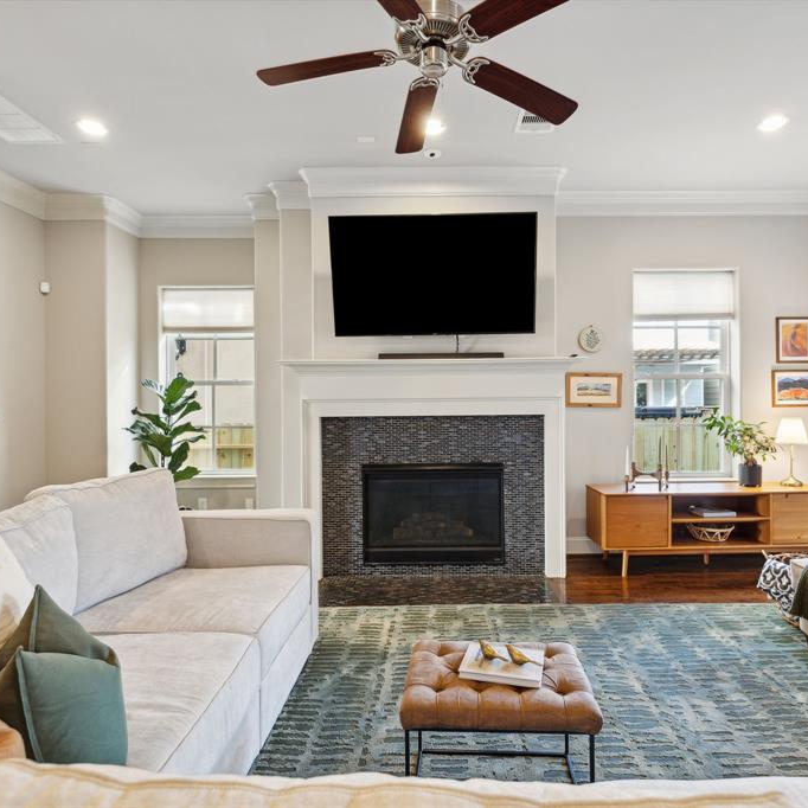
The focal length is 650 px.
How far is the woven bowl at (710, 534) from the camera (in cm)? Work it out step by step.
Endpoints: (686, 529), (734, 529)
Actual size ≈ 33.5 cm
Size in pixels = 734 − 686 = 48 px
Depth = focal length × actual size / size in pixels = 650 × 33.5 / 48 = 453.6 cm
